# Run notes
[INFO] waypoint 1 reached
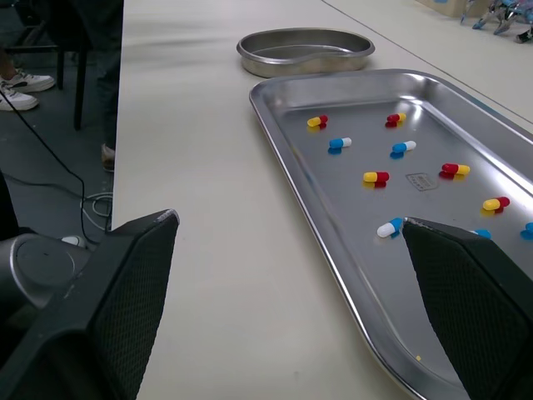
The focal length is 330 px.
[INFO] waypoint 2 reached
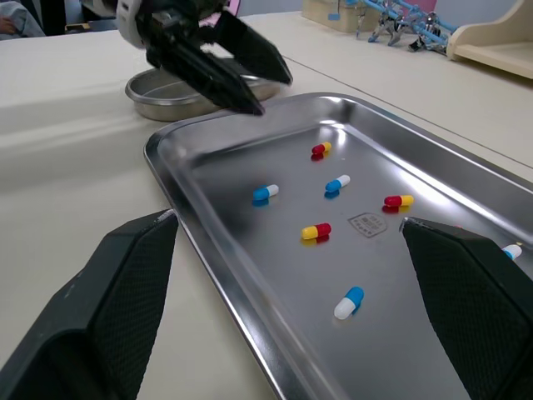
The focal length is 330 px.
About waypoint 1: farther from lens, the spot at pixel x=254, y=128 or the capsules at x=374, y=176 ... the spot at pixel x=254, y=128
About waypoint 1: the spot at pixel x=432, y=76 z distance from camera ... 341 mm
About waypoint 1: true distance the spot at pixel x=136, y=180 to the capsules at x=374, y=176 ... 177 mm
